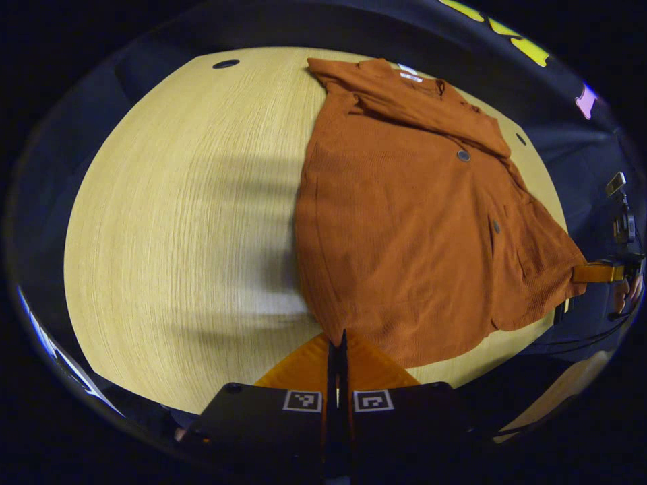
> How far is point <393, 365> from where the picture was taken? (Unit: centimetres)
9 centimetres
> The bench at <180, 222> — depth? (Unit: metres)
0.16 metres
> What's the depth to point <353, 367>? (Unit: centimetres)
9 centimetres
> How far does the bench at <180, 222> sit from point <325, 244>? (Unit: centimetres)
14 centimetres
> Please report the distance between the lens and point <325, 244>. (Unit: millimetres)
184 millimetres
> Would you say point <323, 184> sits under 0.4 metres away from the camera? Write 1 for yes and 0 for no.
1
